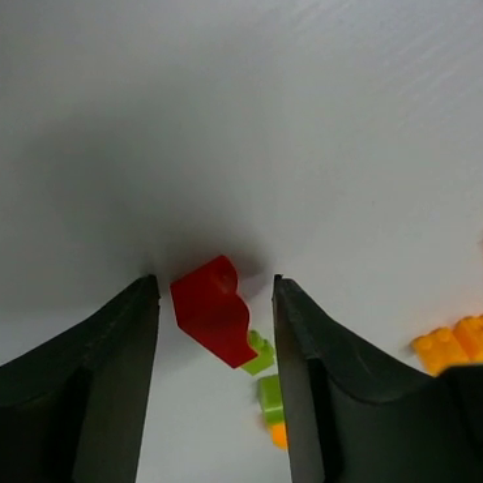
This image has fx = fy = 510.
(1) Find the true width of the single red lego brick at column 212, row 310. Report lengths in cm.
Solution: 1.9
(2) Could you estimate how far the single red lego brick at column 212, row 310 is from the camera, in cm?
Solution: 14.2
